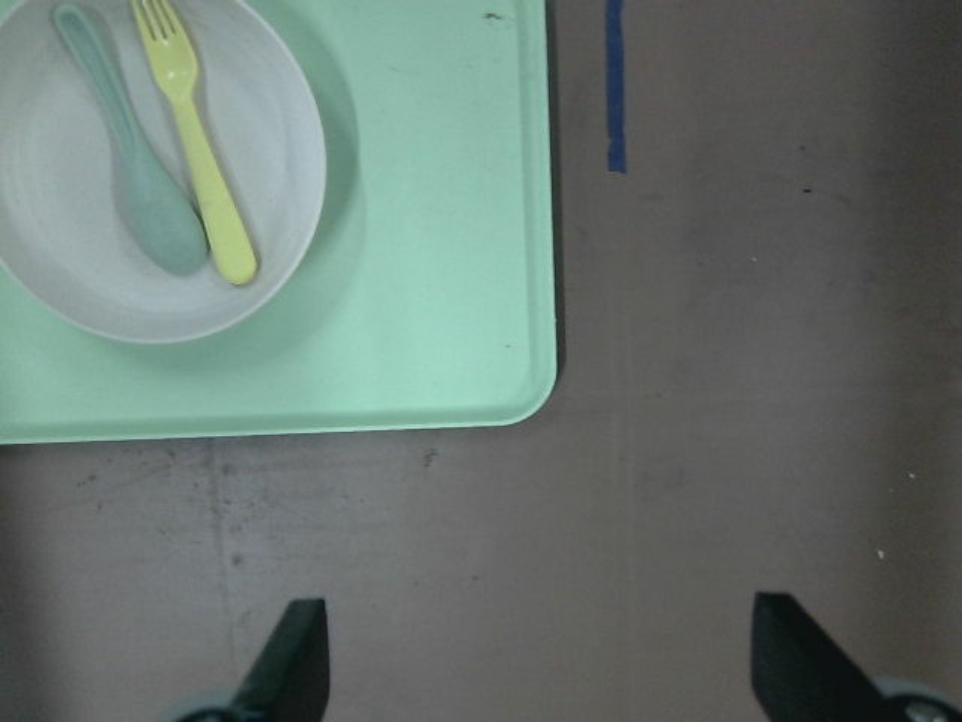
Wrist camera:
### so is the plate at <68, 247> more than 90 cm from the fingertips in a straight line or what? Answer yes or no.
No.

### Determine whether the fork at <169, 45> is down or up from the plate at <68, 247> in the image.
Up.

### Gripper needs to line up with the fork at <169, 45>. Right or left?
Left.

